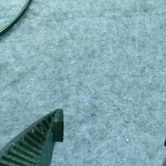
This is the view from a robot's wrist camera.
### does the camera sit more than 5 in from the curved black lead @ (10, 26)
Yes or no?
Yes.

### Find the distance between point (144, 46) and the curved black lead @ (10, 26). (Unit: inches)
They're about 4.9 in apart.

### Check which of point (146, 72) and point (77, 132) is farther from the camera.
Farther: point (146, 72)

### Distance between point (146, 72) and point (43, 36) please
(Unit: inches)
That's roughly 3.9 in.

